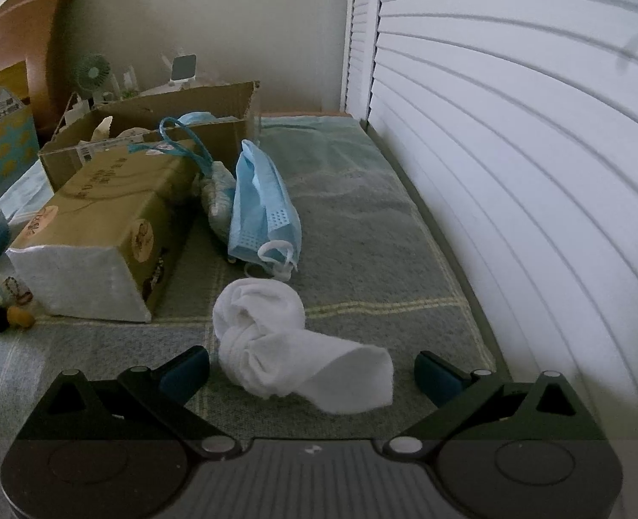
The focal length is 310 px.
Estimate, in the real 3D scene, the distance from the knotted white sock at pixel (277, 340) to the blue face mask at pixel (262, 212). [cm] Format: JSON
Answer:
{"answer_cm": 7.8}
How far is pixel (288, 113) from where the picture was taken? [cm] Format: JSON
Answer:
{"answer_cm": 43.5}
How much more distant than the knotted white sock at pixel (277, 340) is the white slatted door at pixel (516, 157)? [cm] Format: JSON
Answer:
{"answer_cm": 3.4}
Pixel (278, 74) vs the blue face mask at pixel (262, 212): is the first one farther from the camera? Format: JSON
Answer:
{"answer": true}
Are the camera and pixel (289, 75) separated by more than 210 centimetres? Format: JSON
Answer:
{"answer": false}
What's the depth of pixel (339, 210) in this frame? [cm] Format: JSON
Answer:
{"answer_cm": 23.3}
Report the depth value at pixel (369, 107). [cm] Format: JSON
Answer:
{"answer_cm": 44.7}
